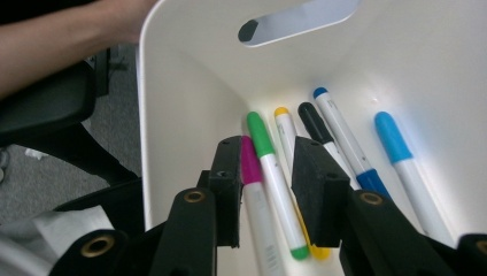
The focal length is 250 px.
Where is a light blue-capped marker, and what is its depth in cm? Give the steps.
Location: (396, 143)
Endpoints: (378, 113), (402, 160)
Size in pixels = sqrt((402 - 378)^2 + (160 - 113)^2) = 53 px
Real size ≈ 4.5 cm
Depth = focal length * real size / size in pixels = 250 * 4.5 / 53 = 21.2 cm
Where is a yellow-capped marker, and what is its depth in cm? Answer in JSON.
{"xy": [284, 130], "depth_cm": 23.7}
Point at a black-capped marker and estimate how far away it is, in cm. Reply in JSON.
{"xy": [312, 130], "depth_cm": 22.6}
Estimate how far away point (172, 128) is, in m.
0.131
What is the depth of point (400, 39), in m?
0.185
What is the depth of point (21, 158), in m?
1.115
